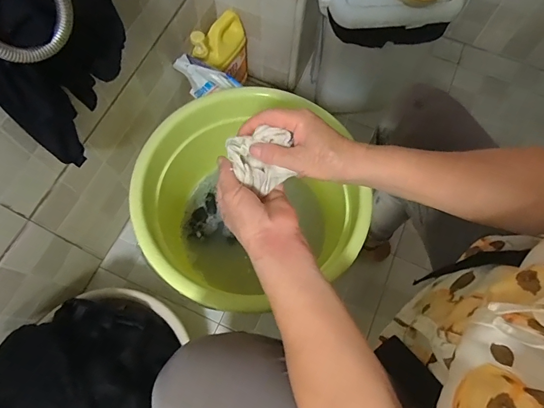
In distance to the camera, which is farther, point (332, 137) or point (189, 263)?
point (189, 263)

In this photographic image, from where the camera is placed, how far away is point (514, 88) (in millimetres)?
1102

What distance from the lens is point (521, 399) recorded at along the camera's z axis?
226 mm

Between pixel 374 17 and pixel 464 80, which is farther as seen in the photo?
pixel 464 80

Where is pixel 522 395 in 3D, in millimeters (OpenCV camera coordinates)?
(150, 115, 227)

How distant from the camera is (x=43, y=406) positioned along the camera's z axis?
1.767ft

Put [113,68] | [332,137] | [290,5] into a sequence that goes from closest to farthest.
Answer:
[332,137], [113,68], [290,5]

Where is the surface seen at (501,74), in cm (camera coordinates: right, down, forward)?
(66.5, -37.6, 109.7)

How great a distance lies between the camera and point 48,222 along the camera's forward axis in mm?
628

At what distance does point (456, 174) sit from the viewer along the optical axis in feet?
1.198

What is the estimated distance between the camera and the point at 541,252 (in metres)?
0.297

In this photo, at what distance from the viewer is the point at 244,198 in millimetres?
389

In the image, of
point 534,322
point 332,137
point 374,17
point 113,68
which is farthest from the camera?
point 374,17

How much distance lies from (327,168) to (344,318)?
0.147m

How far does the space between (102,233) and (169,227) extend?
0.609ft

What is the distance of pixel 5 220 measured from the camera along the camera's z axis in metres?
0.535

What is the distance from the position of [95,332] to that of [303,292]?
0.438 meters

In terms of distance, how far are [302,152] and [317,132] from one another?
0.028 m

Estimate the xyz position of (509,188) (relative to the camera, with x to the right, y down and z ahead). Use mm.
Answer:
(222, -14, 353)

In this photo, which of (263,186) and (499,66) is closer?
(263,186)

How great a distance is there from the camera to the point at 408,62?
1.136m

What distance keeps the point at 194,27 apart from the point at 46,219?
1.610 ft

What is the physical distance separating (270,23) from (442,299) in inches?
27.40
